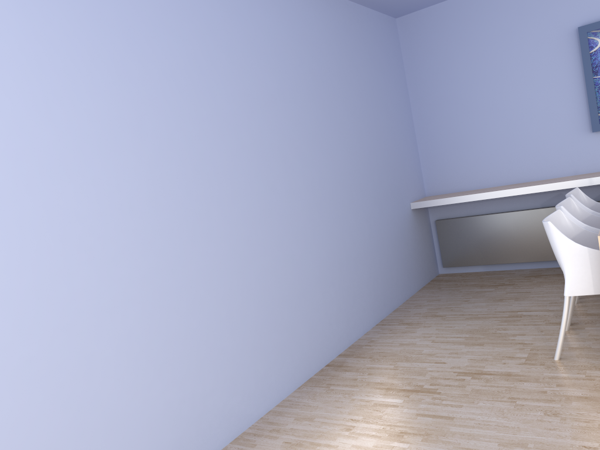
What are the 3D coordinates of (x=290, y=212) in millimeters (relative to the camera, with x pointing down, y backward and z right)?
(-82, -3396, -63)

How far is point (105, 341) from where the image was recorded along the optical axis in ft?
7.16

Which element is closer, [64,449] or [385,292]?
[64,449]

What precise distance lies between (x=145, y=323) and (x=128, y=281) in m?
0.21

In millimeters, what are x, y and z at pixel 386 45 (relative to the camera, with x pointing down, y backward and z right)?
(-1741, -5037, 838)

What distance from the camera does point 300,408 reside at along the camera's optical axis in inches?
117

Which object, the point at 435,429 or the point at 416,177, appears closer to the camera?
the point at 435,429

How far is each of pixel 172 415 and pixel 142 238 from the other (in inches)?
32.9

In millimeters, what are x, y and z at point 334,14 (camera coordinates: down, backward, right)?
(-1704, -4215, 283)

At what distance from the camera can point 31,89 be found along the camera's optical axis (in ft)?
6.68

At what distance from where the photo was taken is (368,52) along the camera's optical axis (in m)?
4.67

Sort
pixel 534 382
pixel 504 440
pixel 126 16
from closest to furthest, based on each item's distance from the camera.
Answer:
pixel 504 440 < pixel 126 16 < pixel 534 382

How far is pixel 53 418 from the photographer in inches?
77.4

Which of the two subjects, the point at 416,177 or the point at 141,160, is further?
the point at 416,177

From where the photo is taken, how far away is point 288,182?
342 cm

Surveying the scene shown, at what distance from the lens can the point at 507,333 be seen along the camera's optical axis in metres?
3.50

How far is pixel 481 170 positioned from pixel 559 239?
7.81 feet

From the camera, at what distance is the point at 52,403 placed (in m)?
1.97

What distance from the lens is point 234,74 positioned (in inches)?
121

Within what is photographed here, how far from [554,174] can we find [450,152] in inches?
38.9

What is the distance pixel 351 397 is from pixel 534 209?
9.53 feet

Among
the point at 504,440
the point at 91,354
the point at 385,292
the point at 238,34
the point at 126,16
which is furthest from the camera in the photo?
the point at 385,292

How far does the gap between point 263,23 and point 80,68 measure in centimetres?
149
